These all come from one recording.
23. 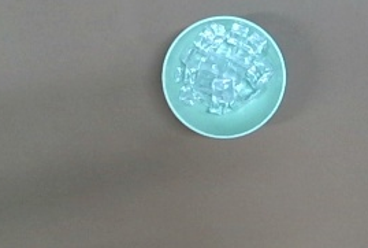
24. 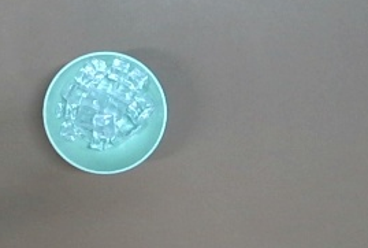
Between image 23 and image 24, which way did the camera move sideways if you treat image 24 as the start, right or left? left
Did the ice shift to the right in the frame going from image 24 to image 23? yes
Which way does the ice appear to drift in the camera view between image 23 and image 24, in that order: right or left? left
